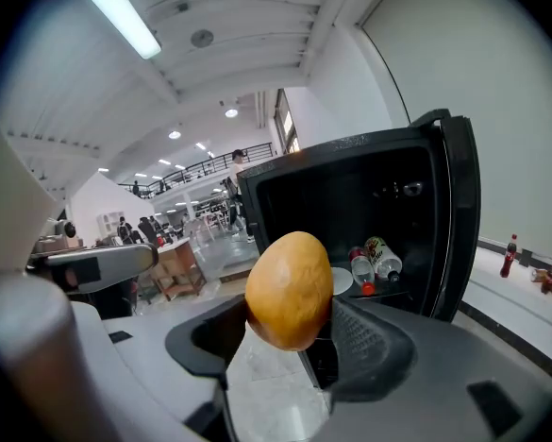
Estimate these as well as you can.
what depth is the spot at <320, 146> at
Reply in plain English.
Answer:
The spot at <320, 146> is at a depth of 22.5 centimetres.
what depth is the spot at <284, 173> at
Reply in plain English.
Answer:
The spot at <284, 173> is at a depth of 26.3 centimetres.
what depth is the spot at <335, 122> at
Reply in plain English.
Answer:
The spot at <335, 122> is at a depth of 162.8 centimetres.
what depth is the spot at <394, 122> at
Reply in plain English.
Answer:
The spot at <394, 122> is at a depth of 83.6 centimetres.
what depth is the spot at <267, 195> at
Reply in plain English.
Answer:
The spot at <267, 195> is at a depth of 31.7 centimetres.
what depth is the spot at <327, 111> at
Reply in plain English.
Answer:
The spot at <327, 111> is at a depth of 170.3 centimetres.
